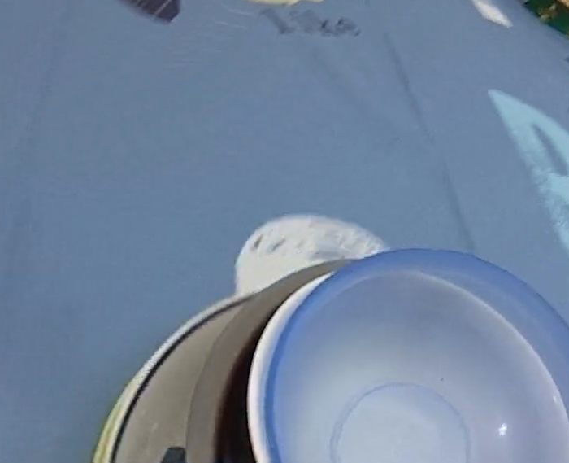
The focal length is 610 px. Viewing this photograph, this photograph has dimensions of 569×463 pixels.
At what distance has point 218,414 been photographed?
15.2 cm

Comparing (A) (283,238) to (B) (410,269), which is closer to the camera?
(B) (410,269)

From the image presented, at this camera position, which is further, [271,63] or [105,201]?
[271,63]

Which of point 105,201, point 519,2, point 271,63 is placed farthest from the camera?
point 519,2

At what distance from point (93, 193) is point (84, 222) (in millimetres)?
20

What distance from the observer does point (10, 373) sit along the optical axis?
0.709 ft

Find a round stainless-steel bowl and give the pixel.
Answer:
(208, 375)

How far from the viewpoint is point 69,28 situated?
1.234 feet

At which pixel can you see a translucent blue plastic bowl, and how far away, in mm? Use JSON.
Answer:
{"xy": [423, 390], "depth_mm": 183}

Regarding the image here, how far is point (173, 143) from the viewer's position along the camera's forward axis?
0.33 metres

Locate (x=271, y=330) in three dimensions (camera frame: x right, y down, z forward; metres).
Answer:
(-0.003, 0.026, 0.160)

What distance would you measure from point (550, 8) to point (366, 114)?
1.543 feet

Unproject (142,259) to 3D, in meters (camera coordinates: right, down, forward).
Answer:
(-0.065, 0.012, 0.273)

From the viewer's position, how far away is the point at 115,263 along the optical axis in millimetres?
266

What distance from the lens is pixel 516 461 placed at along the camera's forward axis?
170mm

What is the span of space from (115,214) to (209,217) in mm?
47

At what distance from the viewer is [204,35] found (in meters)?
0.42

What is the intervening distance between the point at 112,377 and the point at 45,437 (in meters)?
0.04

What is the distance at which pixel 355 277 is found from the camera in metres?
0.18
